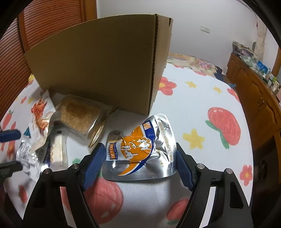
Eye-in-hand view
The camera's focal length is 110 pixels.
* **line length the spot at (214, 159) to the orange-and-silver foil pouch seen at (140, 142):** 10 centimetres
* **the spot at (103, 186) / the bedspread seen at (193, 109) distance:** 17 centimetres
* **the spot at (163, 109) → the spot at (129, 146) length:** 8 centimetres
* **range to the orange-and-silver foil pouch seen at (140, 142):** 10 centimetres
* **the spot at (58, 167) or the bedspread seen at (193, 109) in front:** The spot at (58, 167)
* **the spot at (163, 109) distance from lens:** 16 centimetres
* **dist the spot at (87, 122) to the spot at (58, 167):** 7 centimetres
